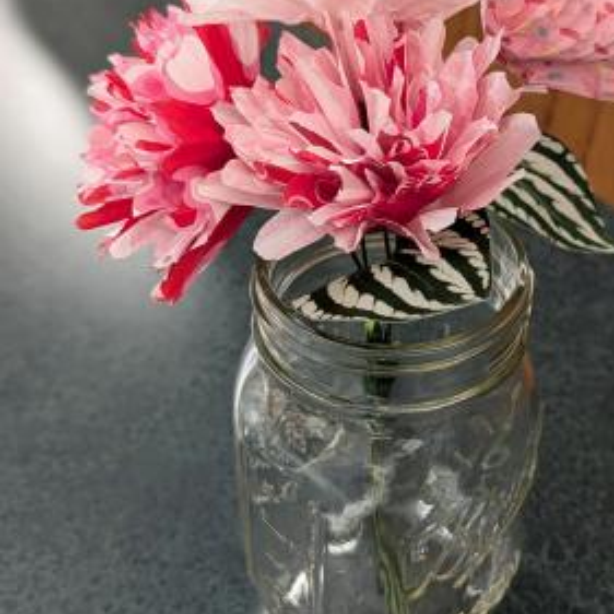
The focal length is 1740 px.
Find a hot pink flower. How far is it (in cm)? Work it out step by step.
Location: (372, 138)
Edges: (197, 186), (529, 116)
Size in the image = sqrt((529 - 197)^2 + (186 - 116)^2) = 339 px
True size ≈ 7.3 cm
Depth = focal length * true size / size in the image = 1740 * 7.3 / 339 = 37.5 cm
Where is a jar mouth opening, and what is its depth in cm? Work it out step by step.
Location: (348, 346)
Edges: (252, 302), (529, 309)
Size in the image = sqrt((529 - 252)^2 + (309 - 302)^2) = 277 px
True size ≈ 7.0 cm
Depth = focal length * true size / size in the image = 1740 * 7.0 / 277 = 44.0 cm
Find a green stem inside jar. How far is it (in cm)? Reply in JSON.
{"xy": [379, 514], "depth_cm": 47.8}
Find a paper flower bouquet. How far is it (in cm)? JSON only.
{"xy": [381, 206], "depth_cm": 37.3}
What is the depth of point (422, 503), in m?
0.476
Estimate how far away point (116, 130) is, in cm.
38.7
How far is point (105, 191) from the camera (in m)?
0.393
